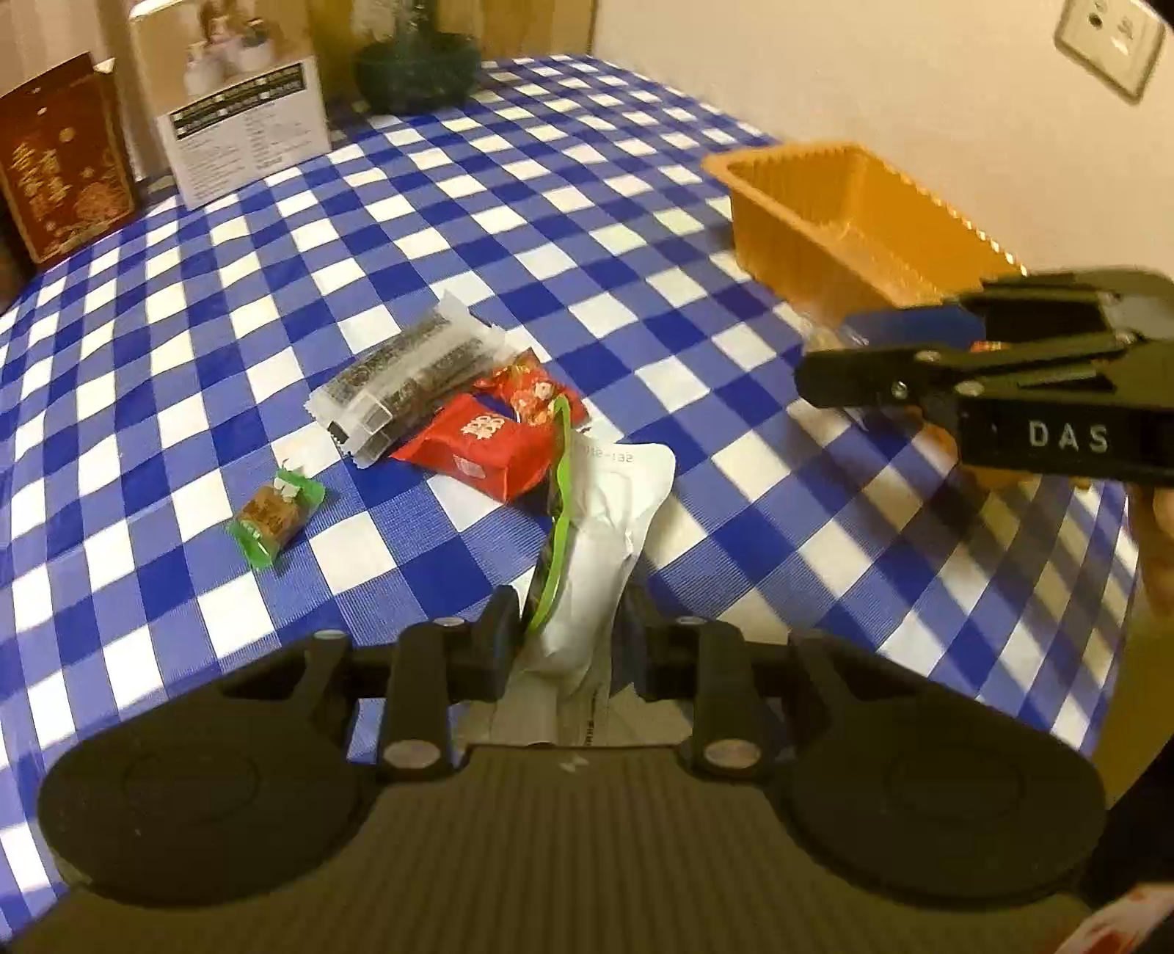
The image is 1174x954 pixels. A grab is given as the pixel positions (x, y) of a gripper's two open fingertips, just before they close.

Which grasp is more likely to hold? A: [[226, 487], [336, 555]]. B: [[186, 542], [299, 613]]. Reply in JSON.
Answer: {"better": "A", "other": "slips"}

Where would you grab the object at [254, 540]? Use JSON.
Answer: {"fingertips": [[244, 493], [316, 548]]}

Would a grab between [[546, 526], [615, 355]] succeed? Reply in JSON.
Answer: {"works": false, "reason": "slips"}

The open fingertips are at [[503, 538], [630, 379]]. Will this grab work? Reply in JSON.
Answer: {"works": false, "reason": "slips"}

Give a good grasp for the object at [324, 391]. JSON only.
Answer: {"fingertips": [[409, 487], [542, 352]]}

